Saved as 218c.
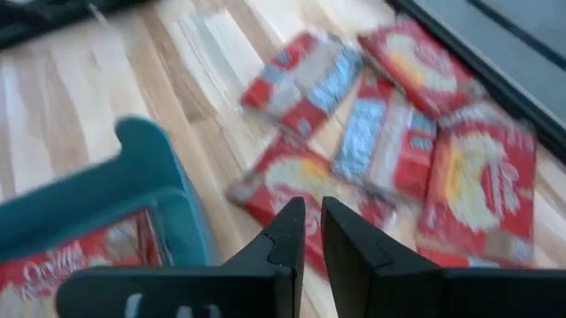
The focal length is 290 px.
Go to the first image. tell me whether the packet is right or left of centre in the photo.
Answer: Right.
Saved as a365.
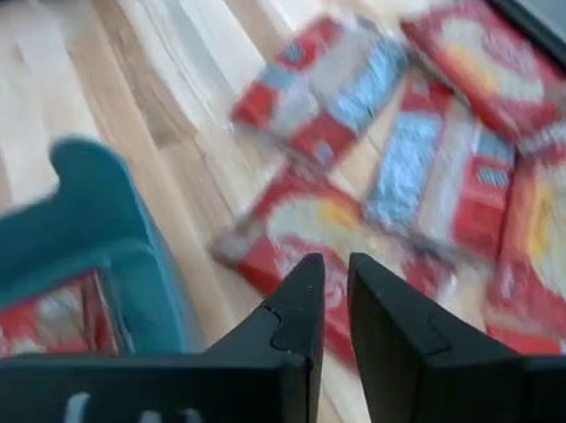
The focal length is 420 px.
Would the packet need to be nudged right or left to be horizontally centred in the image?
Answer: Left.
